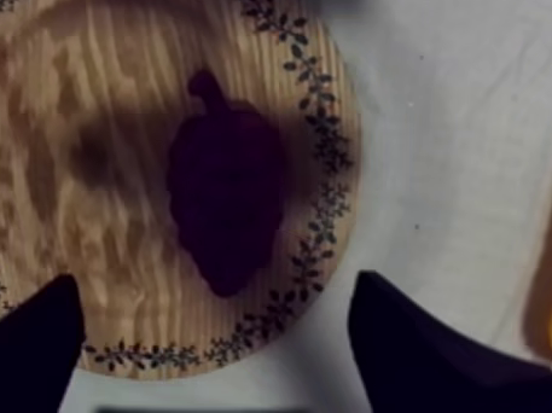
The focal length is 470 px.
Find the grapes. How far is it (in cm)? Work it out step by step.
Pixel: (226, 196)
Edges: (167, 179), (285, 189)
Size in pixels = √((285 − 167)² + (189 − 179)²) = 118 px
Real size ≈ 6.3 cm
Depth = focal length × real size ÷ size in pixels = 470 × 6.3 ÷ 118 = 25.1 cm
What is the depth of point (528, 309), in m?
0.286
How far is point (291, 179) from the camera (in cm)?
27.3
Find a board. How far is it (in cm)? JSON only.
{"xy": [45, 139], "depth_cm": 29.0}
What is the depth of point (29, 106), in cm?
28.7
